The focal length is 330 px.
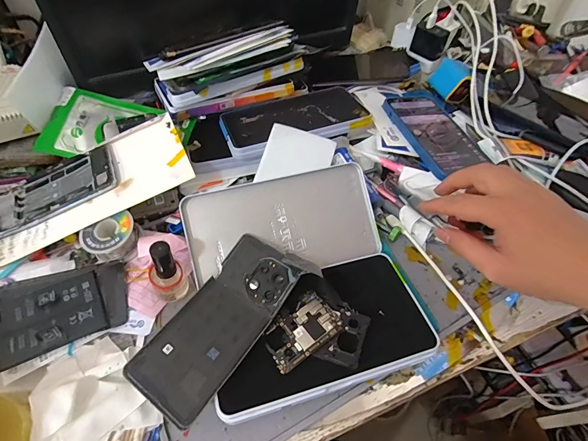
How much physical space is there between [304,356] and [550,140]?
0.419 m

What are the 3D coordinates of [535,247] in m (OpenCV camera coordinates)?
(0.184, 0.021, 0.263)

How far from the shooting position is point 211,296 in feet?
0.984

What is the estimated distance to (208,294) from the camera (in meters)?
0.302

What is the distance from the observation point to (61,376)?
25.8 cm

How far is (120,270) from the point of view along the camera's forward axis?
1.099 feet

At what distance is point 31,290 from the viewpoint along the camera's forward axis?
308 mm

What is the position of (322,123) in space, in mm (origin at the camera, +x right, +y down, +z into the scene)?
(38, -129, 441)

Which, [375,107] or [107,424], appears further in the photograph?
[375,107]

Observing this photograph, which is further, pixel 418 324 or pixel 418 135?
pixel 418 135

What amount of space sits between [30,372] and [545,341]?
0.635 m

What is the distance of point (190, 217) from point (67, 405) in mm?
175

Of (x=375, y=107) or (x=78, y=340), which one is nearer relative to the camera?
(x=78, y=340)

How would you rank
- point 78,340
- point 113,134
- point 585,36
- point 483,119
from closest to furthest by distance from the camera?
point 78,340 < point 113,134 < point 483,119 < point 585,36

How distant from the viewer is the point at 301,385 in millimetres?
261

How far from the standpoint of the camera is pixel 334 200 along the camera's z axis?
0.355 m

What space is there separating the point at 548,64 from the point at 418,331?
566mm

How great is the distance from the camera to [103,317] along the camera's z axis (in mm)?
301

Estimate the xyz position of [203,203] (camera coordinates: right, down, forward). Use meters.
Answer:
(-0.090, -0.017, 0.322)

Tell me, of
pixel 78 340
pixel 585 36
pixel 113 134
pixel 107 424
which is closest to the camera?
pixel 107 424

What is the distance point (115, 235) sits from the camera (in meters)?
0.327

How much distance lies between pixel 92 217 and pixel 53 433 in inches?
7.75

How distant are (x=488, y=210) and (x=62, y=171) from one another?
17.67 inches
